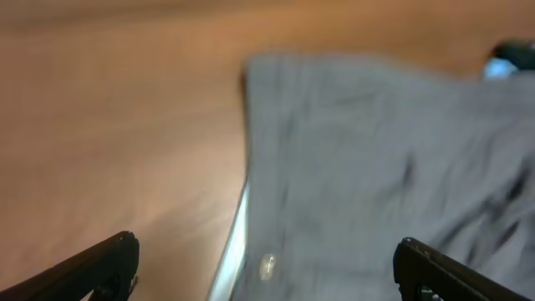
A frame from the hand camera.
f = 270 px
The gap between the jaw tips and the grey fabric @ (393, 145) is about 13.1 inches.
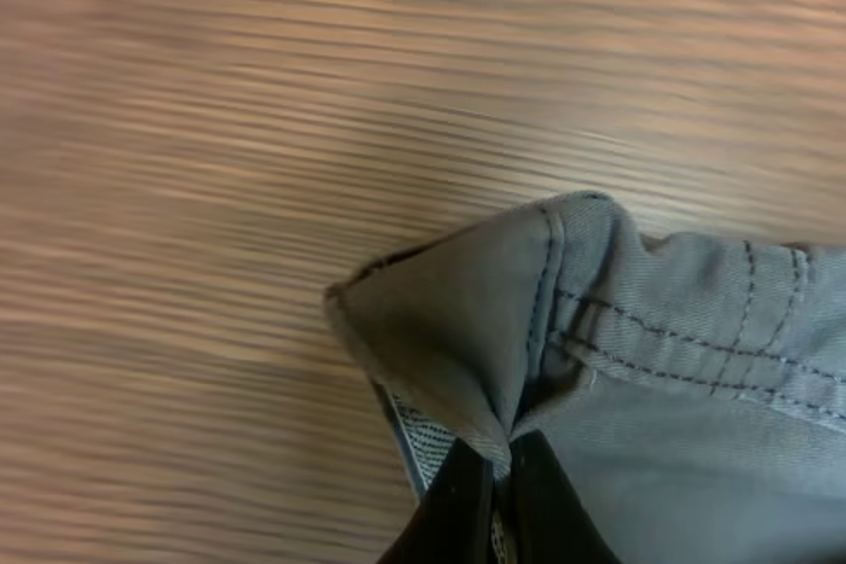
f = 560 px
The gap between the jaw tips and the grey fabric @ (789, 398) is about 4.0 inches.
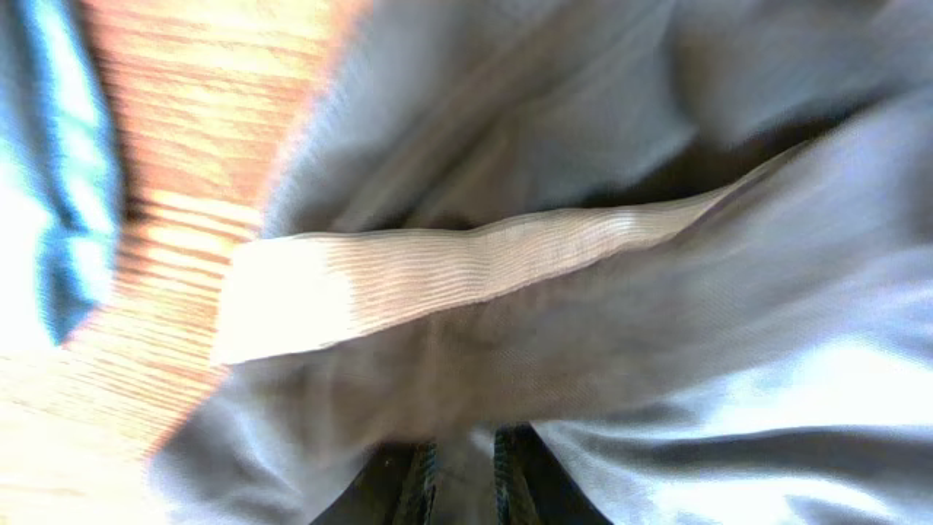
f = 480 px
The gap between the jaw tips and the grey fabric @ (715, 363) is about 3.5 inches.
